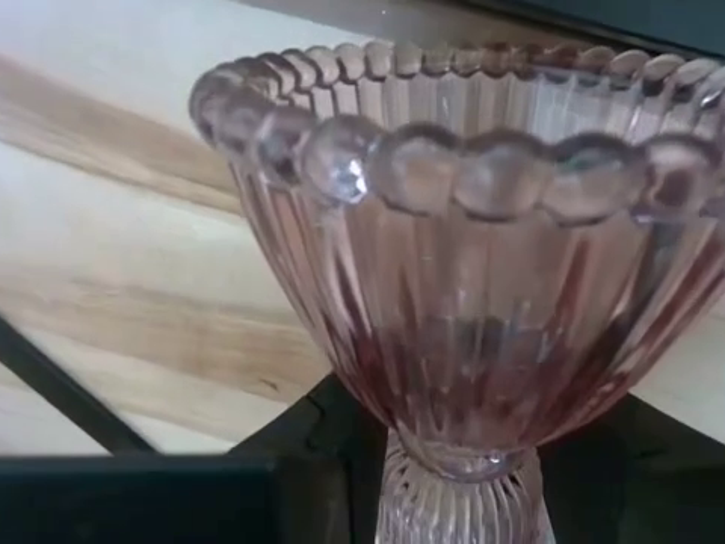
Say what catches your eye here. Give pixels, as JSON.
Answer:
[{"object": "pink candle stick holder", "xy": [508, 241]}]

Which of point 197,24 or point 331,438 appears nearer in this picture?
point 331,438

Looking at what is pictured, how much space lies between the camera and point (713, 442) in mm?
58

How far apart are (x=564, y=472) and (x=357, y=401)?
36 millimetres

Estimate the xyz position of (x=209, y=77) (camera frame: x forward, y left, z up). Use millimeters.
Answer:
(94, 28, 36)

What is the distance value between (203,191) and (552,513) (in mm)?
93

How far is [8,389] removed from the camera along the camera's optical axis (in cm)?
14.6

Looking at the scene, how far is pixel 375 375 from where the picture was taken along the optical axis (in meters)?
0.072

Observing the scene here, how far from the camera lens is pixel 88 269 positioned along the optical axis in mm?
123

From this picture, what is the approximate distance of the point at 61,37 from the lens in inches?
4.06

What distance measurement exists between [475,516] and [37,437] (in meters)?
0.134

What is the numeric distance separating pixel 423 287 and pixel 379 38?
0.050m

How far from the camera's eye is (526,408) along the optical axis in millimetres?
68

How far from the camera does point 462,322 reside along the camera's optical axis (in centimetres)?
6.4

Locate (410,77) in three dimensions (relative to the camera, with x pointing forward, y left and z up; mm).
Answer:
(82, -8, 33)

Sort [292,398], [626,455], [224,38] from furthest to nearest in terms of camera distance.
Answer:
1. [292,398]
2. [224,38]
3. [626,455]

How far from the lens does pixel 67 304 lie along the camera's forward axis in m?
0.129

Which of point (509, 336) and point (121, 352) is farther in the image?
point (121, 352)
